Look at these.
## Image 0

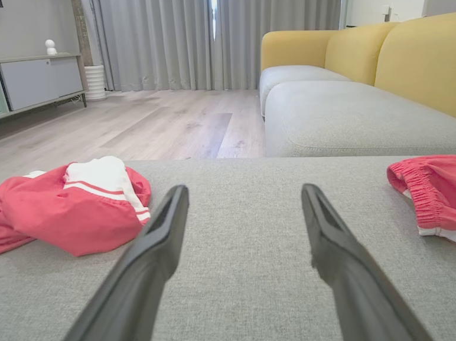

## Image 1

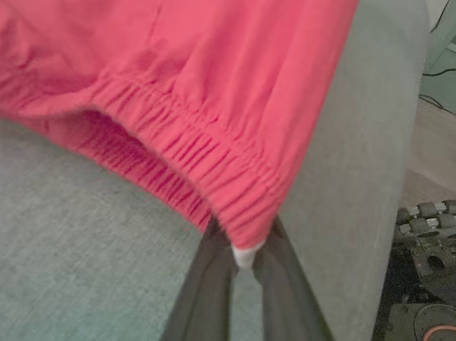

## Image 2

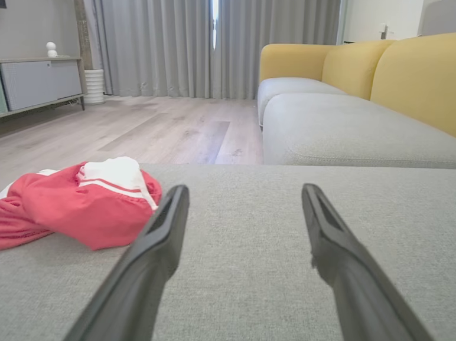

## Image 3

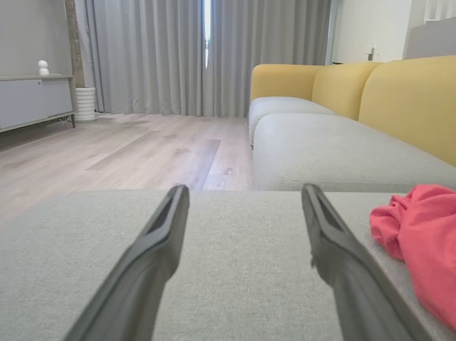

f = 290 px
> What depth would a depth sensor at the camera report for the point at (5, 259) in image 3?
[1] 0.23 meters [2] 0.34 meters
2
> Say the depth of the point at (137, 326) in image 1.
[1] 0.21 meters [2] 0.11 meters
2
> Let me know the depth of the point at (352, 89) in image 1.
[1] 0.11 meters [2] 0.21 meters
2
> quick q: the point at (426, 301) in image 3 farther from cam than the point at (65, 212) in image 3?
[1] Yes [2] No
2
